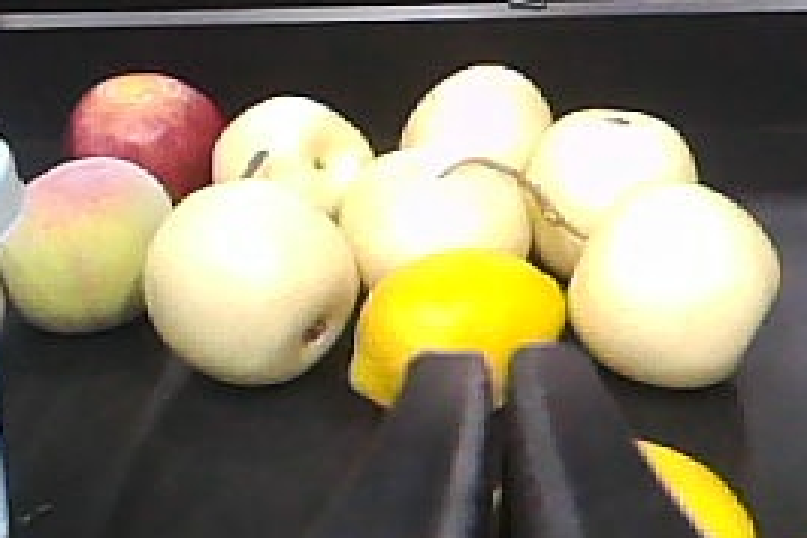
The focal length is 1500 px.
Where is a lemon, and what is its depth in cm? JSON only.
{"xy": [482, 300], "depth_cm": 57.7}
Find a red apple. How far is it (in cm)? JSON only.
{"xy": [152, 119], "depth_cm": 72.7}
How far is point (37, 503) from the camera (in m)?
0.561
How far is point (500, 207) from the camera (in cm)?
63.9
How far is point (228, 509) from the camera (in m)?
0.554
